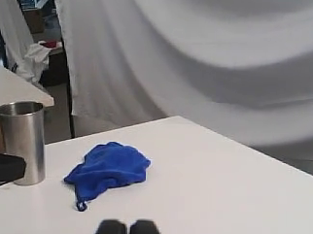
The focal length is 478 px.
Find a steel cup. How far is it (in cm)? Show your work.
Position in the image: (22, 141)
Endpoints: (18, 102), (32, 185)
Apparent span = √((32 − 18)² + (185 − 102)²) = 84 px
True span ≈ 15.6 cm
Distance = focal length × true span ÷ apparent span = 478 × 15.6 ÷ 84 = 88.8 cm
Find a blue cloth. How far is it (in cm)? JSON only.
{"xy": [108, 169], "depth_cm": 88.4}
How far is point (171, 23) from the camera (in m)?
1.824
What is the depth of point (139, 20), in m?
1.972
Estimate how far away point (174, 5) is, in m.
1.802
